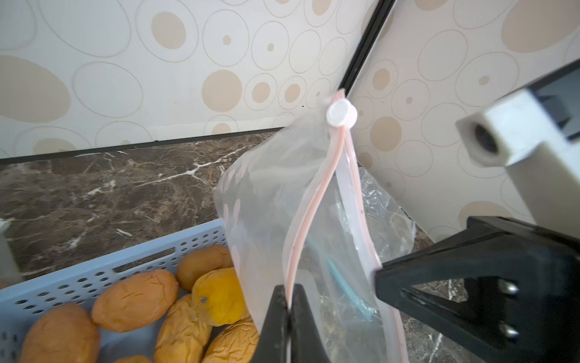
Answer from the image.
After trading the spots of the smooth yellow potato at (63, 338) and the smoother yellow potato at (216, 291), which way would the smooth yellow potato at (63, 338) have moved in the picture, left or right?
right
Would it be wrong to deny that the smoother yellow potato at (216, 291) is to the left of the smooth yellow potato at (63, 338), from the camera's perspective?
no
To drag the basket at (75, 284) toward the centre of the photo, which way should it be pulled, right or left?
right
